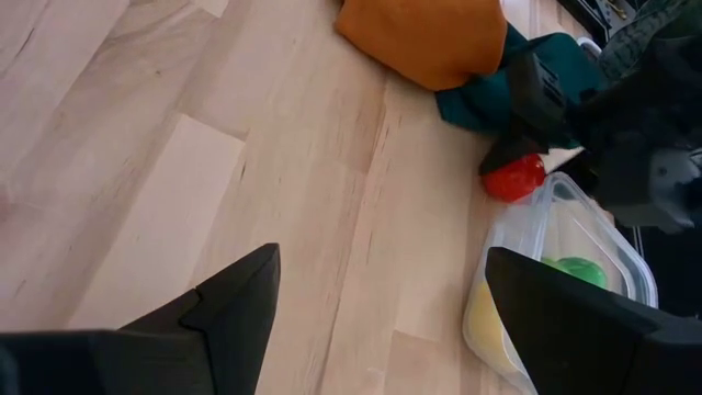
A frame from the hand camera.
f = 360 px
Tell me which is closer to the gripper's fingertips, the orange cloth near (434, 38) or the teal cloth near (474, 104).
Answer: the orange cloth
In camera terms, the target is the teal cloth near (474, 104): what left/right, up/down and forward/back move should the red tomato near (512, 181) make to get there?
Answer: 2.8 centimeters left / 7.6 centimeters up / 2.0 centimeters forward
